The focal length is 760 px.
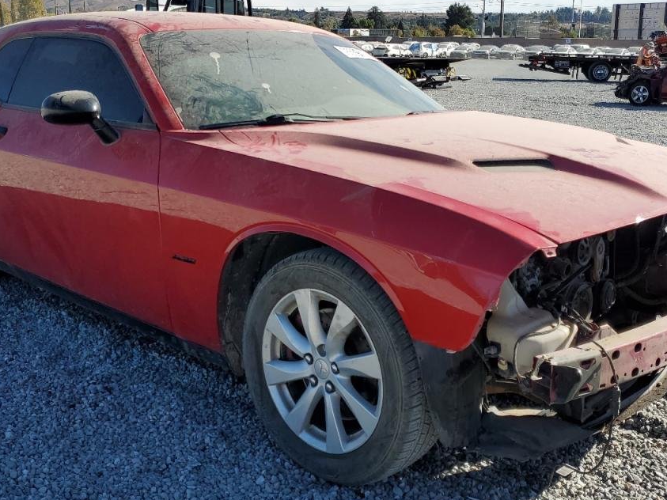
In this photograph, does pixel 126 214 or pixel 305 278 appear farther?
pixel 126 214

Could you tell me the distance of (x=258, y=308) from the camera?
8.93ft

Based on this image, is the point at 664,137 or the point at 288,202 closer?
the point at 288,202

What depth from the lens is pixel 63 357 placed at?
3.62 m

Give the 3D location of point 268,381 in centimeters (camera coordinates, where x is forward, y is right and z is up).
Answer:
(276, -24, -48)

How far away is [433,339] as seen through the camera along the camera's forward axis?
224cm

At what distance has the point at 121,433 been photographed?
297 cm

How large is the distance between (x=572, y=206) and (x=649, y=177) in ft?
1.96

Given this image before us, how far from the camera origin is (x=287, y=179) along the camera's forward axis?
2603 mm

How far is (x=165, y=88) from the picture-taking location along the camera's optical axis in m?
3.18

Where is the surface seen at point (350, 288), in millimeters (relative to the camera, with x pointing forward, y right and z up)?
(2418, 52, -122)

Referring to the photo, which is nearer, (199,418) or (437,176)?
(437,176)

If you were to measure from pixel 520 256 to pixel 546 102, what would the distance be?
17067mm

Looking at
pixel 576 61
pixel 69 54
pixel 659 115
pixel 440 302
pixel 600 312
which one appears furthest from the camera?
pixel 576 61

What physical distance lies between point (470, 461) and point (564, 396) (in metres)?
0.76

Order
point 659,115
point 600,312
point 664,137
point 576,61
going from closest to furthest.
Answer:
point 600,312, point 664,137, point 659,115, point 576,61

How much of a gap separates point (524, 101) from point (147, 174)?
16421 millimetres

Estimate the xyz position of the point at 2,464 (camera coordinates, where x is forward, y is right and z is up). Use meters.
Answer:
(2.73, -1.20, -0.78)

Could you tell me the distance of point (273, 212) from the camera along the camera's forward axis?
8.49 ft

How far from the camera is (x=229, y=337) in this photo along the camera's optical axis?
116 inches

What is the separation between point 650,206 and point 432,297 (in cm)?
88

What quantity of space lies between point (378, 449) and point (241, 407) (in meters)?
0.89

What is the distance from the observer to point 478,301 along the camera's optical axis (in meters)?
2.12
